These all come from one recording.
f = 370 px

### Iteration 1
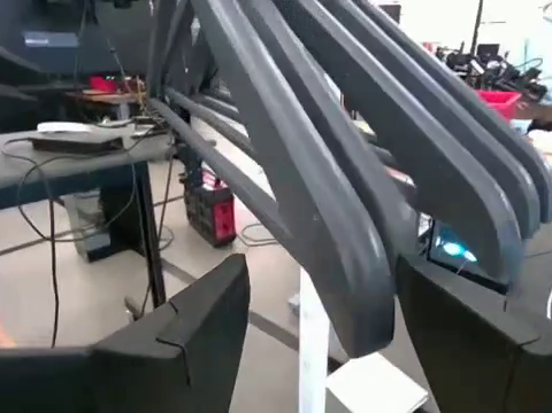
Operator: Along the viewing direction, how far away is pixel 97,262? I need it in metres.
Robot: The depth of pixel 97,262 is 2.38 metres.
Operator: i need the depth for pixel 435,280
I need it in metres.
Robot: Seen from the camera, pixel 435,280 lies at a depth of 0.08 metres.
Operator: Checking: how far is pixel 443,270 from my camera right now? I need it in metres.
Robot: In camera coordinates, pixel 443,270 has a depth of 0.09 metres.
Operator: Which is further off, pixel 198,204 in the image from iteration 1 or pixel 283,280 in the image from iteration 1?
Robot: Of the pair pixel 198,204 in the image from iteration 1 and pixel 283,280 in the image from iteration 1, the one farther out is pixel 198,204 in the image from iteration 1.

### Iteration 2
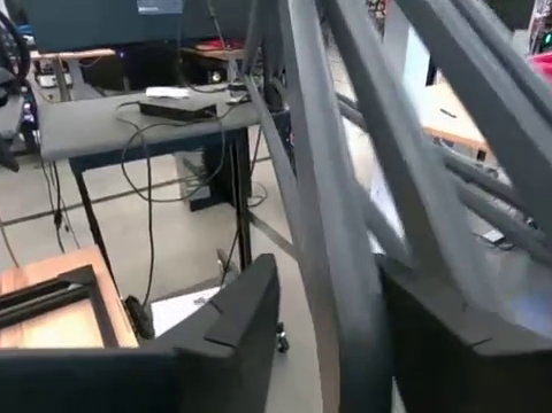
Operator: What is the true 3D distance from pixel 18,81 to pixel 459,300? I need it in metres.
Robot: The distance from pixel 18,81 to pixel 459,300 is 0.51 metres.
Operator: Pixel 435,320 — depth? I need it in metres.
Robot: Seen from the camera, pixel 435,320 lies at a depth of 0.07 metres.

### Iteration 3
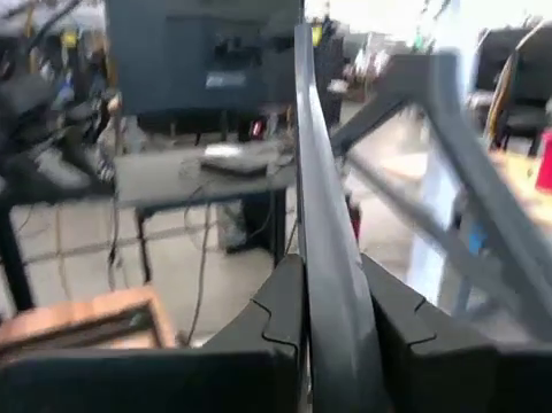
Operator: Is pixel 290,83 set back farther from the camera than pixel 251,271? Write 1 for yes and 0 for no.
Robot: 0

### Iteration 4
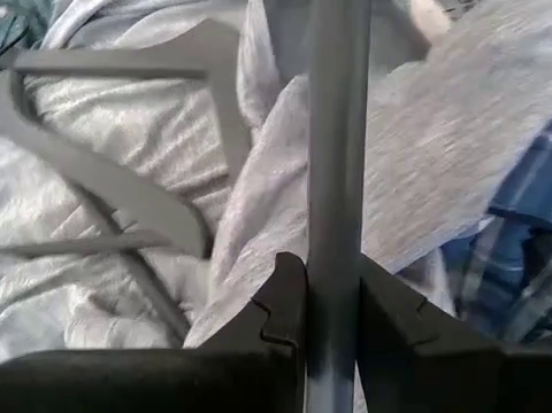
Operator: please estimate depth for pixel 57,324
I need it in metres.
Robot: From the lens, pixel 57,324 is about 0.19 metres away.
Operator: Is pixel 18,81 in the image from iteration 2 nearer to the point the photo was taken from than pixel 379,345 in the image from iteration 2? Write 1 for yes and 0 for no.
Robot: 0

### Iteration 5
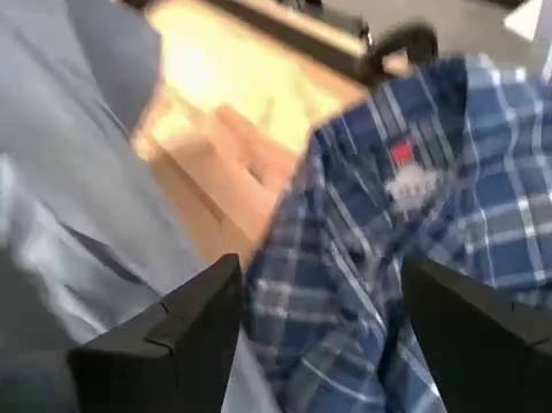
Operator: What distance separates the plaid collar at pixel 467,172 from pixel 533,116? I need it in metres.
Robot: Taking depth into account, the plaid collar at pixel 467,172 and pixel 533,116 are 0.05 metres apart.
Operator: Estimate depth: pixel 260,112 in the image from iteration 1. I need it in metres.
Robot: Relative to the camera, pixel 260,112 in the image from iteration 1 sits at a depth of 0.14 metres.
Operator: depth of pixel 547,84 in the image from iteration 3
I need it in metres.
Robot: Pixel 547,84 in the image from iteration 3 has a depth from the camera of 2.28 metres.
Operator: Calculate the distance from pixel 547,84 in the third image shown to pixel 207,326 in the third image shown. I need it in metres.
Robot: The real-world distance between pixel 547,84 in the third image shown and pixel 207,326 in the third image shown is approximately 2.54 metres.
